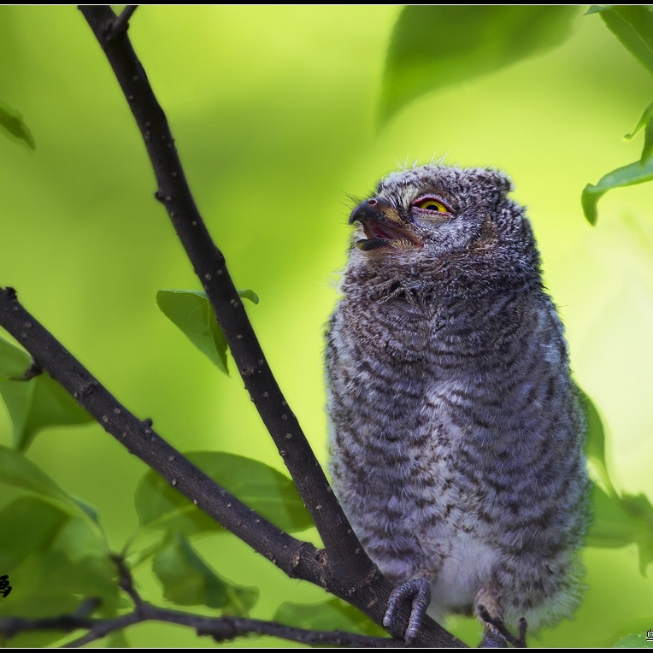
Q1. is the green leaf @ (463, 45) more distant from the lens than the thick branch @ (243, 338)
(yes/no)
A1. yes

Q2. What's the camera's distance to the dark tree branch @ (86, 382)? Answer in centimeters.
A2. 33.9 cm

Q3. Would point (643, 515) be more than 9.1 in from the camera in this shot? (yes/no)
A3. yes

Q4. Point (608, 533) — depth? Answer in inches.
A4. 16.4 in

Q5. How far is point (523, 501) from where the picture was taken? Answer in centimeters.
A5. 42.3 cm

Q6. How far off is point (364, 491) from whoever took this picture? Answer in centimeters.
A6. 43.7 cm

